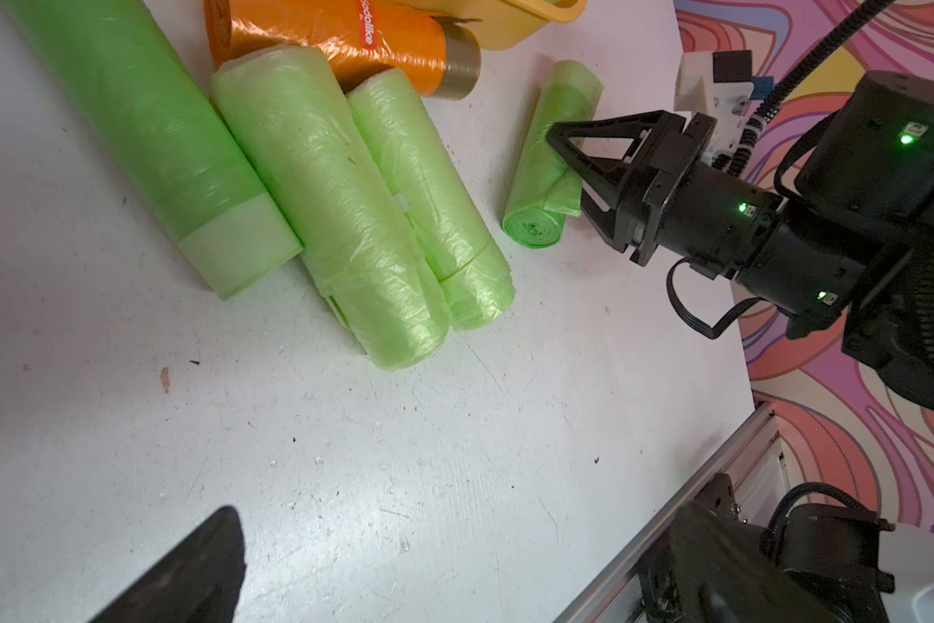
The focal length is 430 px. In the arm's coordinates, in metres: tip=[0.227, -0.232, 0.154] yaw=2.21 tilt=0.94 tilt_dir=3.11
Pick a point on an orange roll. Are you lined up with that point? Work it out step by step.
Orange roll: at (329, 26)
Going straight down, the gripper lands at: (257, 458)
Gap right in the image: about 0.003 m
Gap up in the image: about 0.187 m
Image right, in the arm's axes = (cos(yaw), sin(yaw)) = (cos(2.21), sin(2.21)) = (-0.597, 0.803)
Image up, in the arm's axes = (-sin(yaw), cos(yaw)) = (-0.803, -0.597)
Move = gap right * image right + gap up * image up = 0.003 * (-0.597, 0.803) + 0.187 * (-0.803, -0.597) = (-0.152, -0.109) m
Goal = tip + move = (0.227, -0.232) + (-0.152, -0.109) = (0.075, -0.341) m
Distance to move = sqrt((-0.152)^2 + (-0.109)^2) = 0.187 m
Lined up (within 0.02 m)? 0.187 >= 0.02, so no
